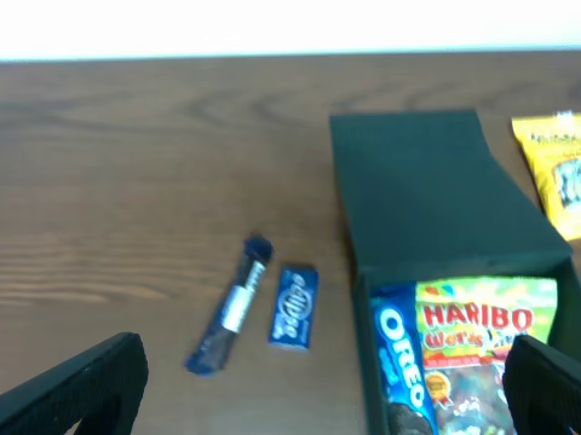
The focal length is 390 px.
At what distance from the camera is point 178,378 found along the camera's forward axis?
38.6cm

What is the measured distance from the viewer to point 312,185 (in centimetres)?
47.3

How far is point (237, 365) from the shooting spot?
1.275 feet

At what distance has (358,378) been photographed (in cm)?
37.7

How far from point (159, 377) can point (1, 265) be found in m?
0.219

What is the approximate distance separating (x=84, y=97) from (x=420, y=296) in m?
0.501

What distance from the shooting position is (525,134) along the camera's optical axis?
47.4cm

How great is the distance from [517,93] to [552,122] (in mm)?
73

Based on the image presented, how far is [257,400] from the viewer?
37.4 cm

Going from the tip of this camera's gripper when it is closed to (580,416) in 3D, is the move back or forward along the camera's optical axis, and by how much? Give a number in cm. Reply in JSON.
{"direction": "back", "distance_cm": 3.0}

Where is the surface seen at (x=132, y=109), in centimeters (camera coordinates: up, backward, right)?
(14.3, -53.5, -20.7)

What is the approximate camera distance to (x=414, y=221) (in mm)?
382

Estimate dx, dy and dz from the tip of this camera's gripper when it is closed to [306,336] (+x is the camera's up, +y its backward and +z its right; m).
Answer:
(-0.080, -0.281, 0.009)

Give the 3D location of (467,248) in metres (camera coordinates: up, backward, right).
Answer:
(-0.028, -0.350, 0.164)

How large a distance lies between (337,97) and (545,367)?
1.630ft

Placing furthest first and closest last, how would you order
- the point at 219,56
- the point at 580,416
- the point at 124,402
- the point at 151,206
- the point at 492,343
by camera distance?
the point at 219,56
the point at 151,206
the point at 492,343
the point at 124,402
the point at 580,416

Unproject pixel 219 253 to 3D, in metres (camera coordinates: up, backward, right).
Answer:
(-0.039, -0.441, -0.077)

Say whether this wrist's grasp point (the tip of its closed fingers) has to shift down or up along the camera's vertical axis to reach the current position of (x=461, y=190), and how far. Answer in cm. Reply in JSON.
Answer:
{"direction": "up", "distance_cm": 6.4}

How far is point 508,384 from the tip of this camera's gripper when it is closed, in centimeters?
4.6

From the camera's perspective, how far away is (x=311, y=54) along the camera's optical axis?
1.870 feet

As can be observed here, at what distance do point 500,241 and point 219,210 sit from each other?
30.1 centimetres

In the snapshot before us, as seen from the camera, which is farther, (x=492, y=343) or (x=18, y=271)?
(x=18, y=271)

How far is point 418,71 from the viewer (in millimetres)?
549

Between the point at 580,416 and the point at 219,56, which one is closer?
the point at 580,416

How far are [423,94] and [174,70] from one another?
0.348 m

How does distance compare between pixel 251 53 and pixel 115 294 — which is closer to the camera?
pixel 115 294

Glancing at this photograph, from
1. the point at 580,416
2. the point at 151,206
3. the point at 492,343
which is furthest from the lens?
the point at 151,206
